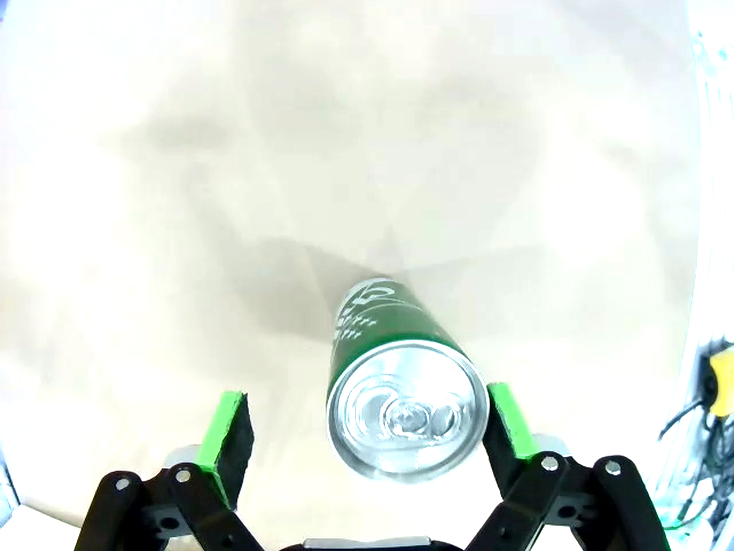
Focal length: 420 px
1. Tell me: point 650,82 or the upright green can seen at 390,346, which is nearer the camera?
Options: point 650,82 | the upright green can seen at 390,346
the upright green can seen at 390,346
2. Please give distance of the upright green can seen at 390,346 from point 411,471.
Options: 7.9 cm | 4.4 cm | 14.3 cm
4.4 cm
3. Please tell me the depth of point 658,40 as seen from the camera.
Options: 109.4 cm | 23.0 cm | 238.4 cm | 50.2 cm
23.0 cm
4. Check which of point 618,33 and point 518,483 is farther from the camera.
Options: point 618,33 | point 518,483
point 618,33
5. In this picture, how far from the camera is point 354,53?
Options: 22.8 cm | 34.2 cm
22.8 cm
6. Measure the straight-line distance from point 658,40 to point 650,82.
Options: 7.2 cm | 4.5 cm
4.5 cm
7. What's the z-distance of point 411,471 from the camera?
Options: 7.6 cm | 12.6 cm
12.6 cm
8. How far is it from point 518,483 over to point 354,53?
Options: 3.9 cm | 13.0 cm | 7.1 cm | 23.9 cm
23.9 cm
